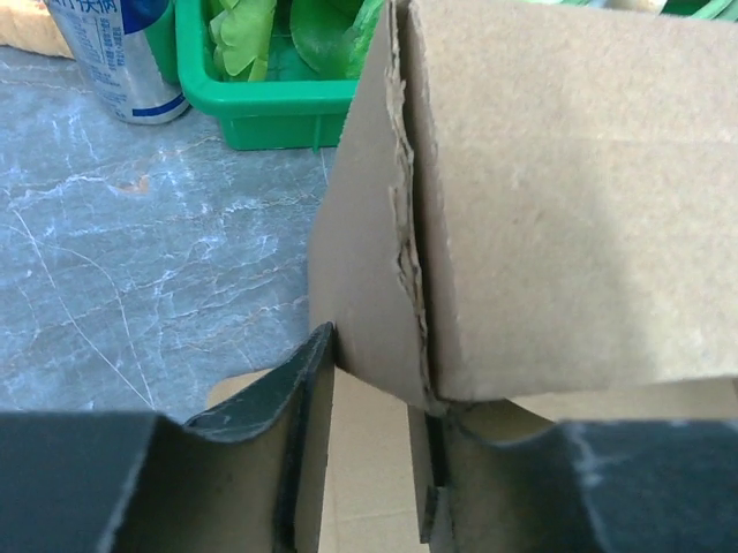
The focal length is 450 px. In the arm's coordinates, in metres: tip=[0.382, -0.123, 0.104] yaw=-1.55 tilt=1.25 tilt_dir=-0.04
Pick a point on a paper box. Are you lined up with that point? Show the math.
Paper box: pixel (526, 230)
Going straight down, the gripper lands at: (368, 336)
Gap right in the image ≈ 0.017 m
Gap up in the image ≈ 0.003 m
Image right, in the arm's axes = (cos(yaw), sin(yaw)) = (cos(-1.55), sin(-1.55)) = (0.021, -1.000)
Image up, in the arm's axes = (-sin(yaw), cos(yaw)) = (1.000, 0.021)
Move = gap right × image right + gap up × image up = 0.017 × (0.021, -1.000) + 0.003 × (1.000, 0.021) = (0.003, -0.017) m
New position = tip + move = (0.382, -0.123) + (0.003, -0.017) = (0.385, -0.140) m
Distance to move = √(0.003² + (-0.017)²) = 0.017 m
Lined up (within 0.02 m)? 0.017 < 0.02, so yes
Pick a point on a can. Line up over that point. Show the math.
Can: pixel (119, 39)
Going straight down, the gripper lands at: (368, 336)
Gap right in the image ≈ -0.109 m
Gap up in the image ≈ 0.134 m
Image right, in the arm's axes = (cos(yaw), sin(yaw)) = (cos(-1.55), sin(-1.55)) = (0.021, -1.000)
Image up, in the arm's axes = (-sin(yaw), cos(yaw)) = (1.000, 0.021)
Move = gap right × image right + gap up × image up = -0.109 × (0.021, -1.000) + 0.134 × (1.000, 0.021) = (0.132, 0.112) m
New position = tip + move = (0.382, -0.123) + (0.132, 0.112) = (0.514, -0.011) m
Distance to move = √(0.132² + 0.112²) = 0.173 m
Lined up before moving (within 0.02 m)? 0.173 ≥ 0.02, so no
